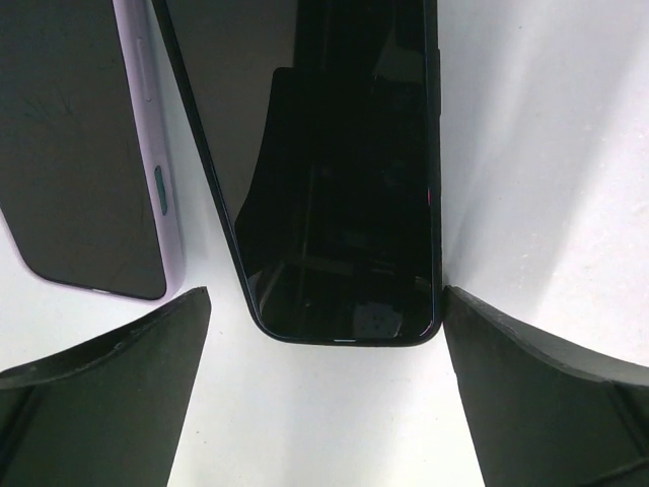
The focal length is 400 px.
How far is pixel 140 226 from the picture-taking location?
147 millimetres

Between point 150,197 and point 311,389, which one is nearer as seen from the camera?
point 150,197

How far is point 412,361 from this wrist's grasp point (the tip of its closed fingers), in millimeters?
56

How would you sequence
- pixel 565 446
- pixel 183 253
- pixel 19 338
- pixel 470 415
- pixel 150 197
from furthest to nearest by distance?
pixel 19 338, pixel 183 253, pixel 150 197, pixel 470 415, pixel 565 446

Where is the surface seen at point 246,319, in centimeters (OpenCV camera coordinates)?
(-3.7, 3.3, 17.8)

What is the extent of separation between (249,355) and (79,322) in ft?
0.30

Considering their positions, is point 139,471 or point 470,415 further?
point 470,415

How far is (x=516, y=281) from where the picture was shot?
0.14m

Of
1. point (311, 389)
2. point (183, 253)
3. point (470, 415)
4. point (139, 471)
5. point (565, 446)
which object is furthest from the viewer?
point (311, 389)

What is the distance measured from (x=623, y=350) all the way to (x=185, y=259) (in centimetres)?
17.7

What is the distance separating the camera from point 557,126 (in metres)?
0.12

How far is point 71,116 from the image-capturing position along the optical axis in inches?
5.10

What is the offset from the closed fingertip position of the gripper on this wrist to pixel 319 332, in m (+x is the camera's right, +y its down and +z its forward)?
(-0.001, 0.015, 0.002)

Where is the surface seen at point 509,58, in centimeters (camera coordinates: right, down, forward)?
(5.1, -5.2, 10.9)

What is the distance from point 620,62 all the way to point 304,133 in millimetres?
88

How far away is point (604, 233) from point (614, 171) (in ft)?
0.07

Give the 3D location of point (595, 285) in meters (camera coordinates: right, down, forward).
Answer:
(0.095, 0.014, 0.139)

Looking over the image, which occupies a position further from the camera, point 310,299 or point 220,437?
point 220,437

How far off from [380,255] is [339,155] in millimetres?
37

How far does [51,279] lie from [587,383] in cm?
19.4

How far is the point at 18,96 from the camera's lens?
0.426ft

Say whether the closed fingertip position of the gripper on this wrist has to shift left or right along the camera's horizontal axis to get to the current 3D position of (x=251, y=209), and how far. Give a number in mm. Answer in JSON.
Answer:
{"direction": "left", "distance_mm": 24}

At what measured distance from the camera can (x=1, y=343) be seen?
0.739ft

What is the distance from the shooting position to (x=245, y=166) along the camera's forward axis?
0.424ft

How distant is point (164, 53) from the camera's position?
0.12 metres

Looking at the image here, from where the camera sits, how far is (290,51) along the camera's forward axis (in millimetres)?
109

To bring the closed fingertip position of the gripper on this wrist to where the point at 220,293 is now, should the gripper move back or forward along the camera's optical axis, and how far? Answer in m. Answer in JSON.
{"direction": "forward", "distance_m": 0.024}
